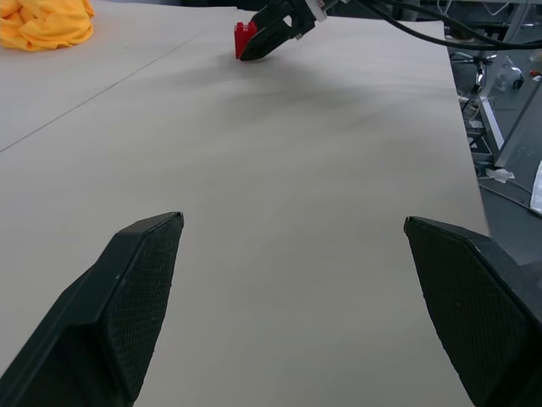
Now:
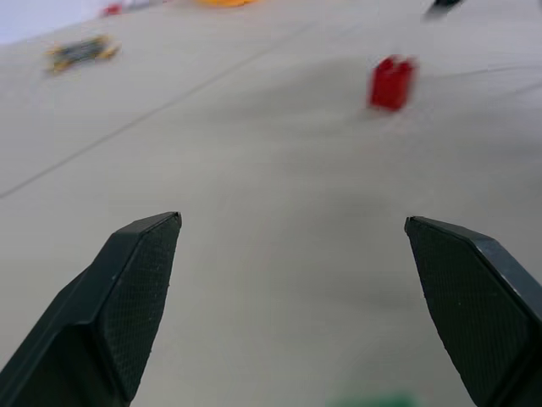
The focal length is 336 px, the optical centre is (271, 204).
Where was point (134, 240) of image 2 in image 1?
on the gripper
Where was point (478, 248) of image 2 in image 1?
on the gripper
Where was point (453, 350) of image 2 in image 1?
on the gripper
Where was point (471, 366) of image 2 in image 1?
on the gripper
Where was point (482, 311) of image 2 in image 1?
on the gripper
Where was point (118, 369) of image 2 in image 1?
on the gripper
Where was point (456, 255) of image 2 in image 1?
on the gripper
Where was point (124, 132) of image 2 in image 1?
out of view
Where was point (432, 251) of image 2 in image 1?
on the gripper
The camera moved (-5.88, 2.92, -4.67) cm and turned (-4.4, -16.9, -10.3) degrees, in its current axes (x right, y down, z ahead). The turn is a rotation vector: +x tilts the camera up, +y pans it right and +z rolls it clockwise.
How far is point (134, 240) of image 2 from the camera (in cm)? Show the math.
In image 1: it moves with the camera, so can't triangulate
Depth ≈ 7.2 cm
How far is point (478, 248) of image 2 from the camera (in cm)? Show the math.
In image 1: it moves with the camera, so can't triangulate
Depth ≈ 7.1 cm
